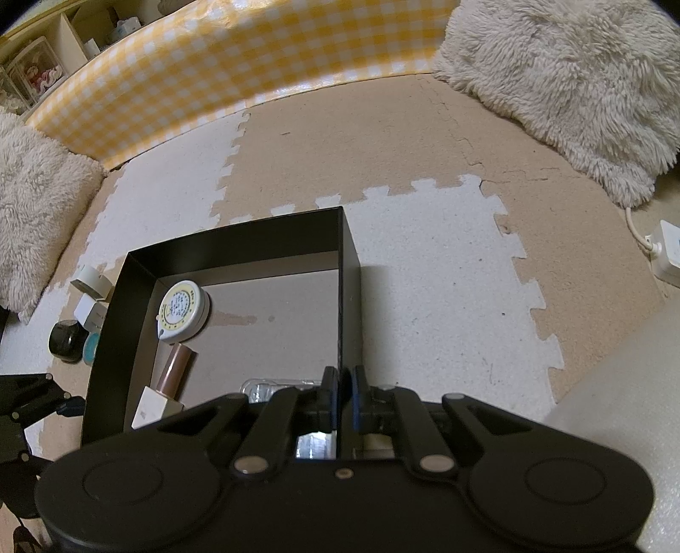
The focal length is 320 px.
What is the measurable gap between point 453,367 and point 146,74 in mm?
590

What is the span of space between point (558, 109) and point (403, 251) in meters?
0.24

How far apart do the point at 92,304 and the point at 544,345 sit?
45.5cm

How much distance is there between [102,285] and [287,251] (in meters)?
0.25

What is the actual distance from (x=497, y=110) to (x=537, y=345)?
30.6cm

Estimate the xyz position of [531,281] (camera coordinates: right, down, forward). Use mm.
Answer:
(147, -11, 222)

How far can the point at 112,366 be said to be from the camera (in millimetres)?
203

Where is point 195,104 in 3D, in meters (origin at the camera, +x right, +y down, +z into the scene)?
(-0.272, -0.341, 0.441)

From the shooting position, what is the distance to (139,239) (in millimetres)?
353

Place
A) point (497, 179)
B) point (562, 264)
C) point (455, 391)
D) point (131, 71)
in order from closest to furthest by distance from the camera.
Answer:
point (455, 391) → point (562, 264) → point (497, 179) → point (131, 71)

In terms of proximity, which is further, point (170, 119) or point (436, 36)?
point (170, 119)

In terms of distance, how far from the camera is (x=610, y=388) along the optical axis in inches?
4.71

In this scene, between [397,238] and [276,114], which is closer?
[397,238]

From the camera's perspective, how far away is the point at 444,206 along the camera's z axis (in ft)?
0.90

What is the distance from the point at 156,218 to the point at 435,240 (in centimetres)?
35.7

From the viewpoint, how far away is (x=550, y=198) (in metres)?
0.26

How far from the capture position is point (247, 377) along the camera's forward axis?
22.8 cm

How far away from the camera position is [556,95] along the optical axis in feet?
0.74

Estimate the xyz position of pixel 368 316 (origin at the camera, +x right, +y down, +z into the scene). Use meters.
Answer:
(0.016, 0.016, 0.237)

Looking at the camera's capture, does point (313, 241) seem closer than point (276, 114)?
Yes

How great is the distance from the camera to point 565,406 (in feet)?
0.48

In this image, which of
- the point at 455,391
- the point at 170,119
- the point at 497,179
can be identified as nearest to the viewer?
the point at 455,391

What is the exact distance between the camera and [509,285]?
0.23m
